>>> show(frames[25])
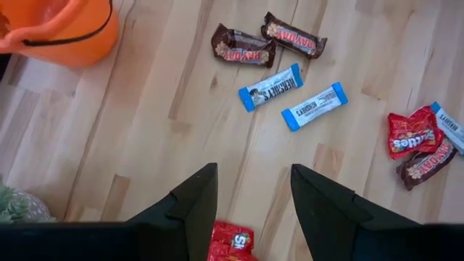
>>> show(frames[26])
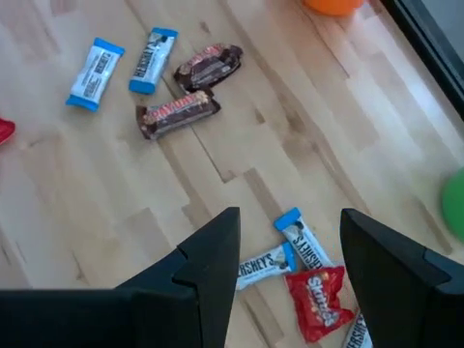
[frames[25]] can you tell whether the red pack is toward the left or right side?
right
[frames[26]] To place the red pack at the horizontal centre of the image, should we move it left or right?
left
